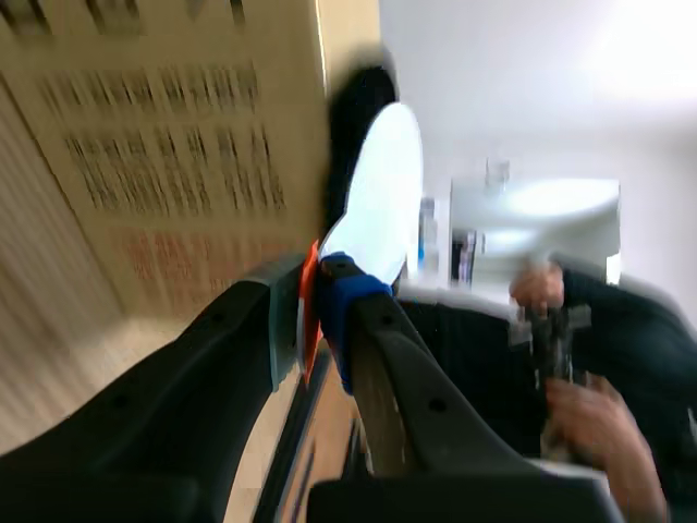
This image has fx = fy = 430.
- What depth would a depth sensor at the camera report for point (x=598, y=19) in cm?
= 128.9
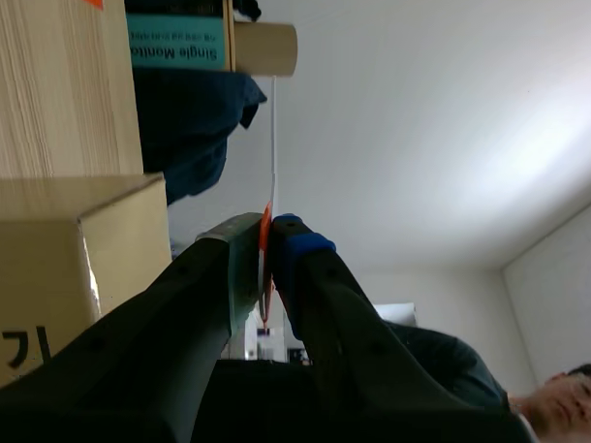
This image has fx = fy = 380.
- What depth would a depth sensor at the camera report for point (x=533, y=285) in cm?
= 214.1
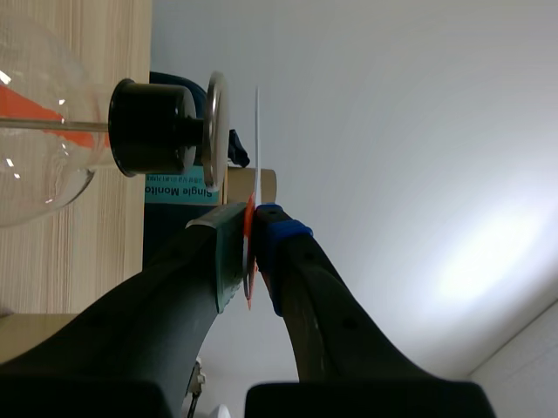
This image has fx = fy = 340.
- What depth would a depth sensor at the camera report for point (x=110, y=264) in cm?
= 39.2
